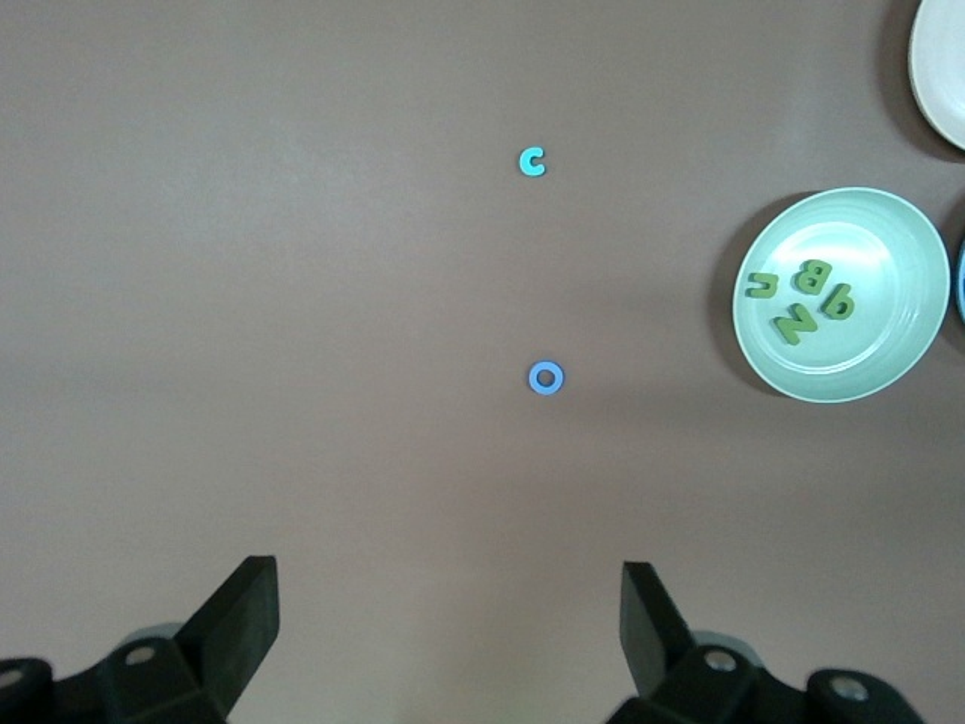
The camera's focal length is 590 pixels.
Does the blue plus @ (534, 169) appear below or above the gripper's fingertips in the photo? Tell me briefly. The blue plus @ (534, 169) appears above the gripper's fingertips in the photo.
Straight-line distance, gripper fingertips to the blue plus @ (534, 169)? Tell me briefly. About 17.5 inches from the blue plus @ (534, 169).
